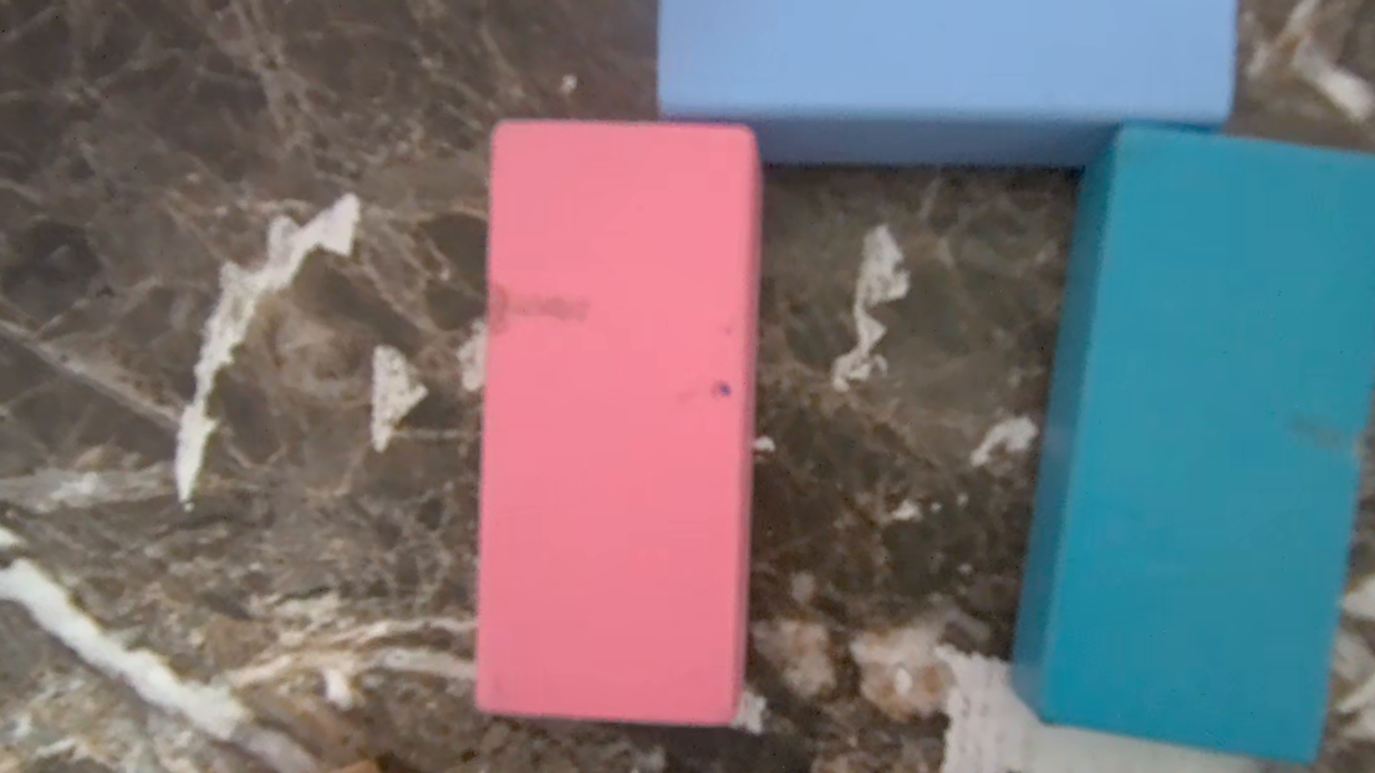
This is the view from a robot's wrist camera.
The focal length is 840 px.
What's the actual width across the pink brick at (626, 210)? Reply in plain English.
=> Around 0.029 m, I'd say.
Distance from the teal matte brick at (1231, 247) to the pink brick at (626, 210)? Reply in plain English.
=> That's roughly 0.064 m.
